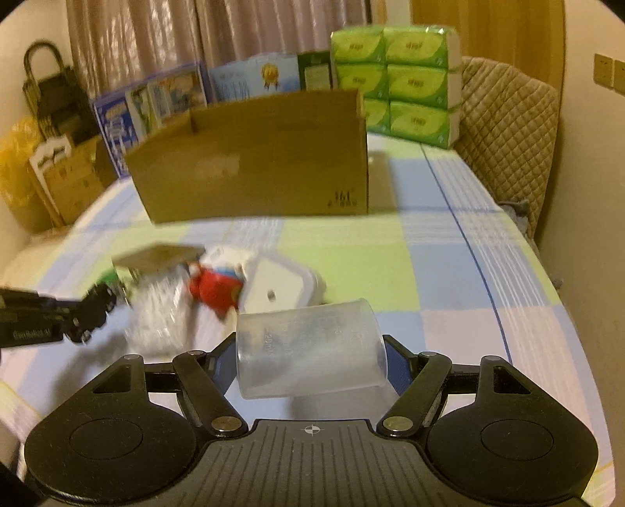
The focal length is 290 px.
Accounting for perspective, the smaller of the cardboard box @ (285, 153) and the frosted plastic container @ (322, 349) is the frosted plastic container.
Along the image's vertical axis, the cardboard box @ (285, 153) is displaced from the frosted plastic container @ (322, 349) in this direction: up.
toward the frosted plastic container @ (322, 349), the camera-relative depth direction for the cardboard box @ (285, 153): closer
